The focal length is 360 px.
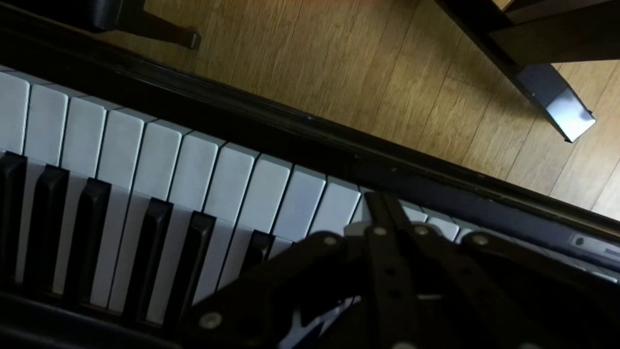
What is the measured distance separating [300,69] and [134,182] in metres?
0.754

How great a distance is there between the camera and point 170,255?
0.797 feet

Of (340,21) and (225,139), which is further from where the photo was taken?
(340,21)

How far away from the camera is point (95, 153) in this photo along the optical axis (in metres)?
0.224

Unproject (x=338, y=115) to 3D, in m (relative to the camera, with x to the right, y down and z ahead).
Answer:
(0.071, -0.162, 0.954)

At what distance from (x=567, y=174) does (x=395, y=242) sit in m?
1.107

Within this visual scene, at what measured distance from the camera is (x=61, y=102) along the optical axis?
21.6 cm

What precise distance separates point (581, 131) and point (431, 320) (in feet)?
3.174

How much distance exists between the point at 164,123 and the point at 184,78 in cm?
5.0

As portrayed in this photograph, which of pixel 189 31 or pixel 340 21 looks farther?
pixel 340 21

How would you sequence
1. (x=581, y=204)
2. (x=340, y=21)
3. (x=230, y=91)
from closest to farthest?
(x=230, y=91) → (x=340, y=21) → (x=581, y=204)

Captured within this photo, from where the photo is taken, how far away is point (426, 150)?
3.214ft

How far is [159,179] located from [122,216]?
3.8 cm

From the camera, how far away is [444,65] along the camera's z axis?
3.010ft

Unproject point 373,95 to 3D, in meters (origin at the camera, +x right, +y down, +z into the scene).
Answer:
(0.162, -0.212, 0.940)

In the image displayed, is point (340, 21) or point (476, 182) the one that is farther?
point (340, 21)

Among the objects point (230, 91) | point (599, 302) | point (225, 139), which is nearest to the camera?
point (599, 302)

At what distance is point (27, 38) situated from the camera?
0.229 metres

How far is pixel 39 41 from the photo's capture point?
0.230 metres

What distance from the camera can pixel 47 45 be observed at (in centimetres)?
23.0

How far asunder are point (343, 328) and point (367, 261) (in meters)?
0.023

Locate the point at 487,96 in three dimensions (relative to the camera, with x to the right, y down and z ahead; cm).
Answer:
(46.1, -20.8, 93.7)

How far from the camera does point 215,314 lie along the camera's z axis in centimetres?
8.7
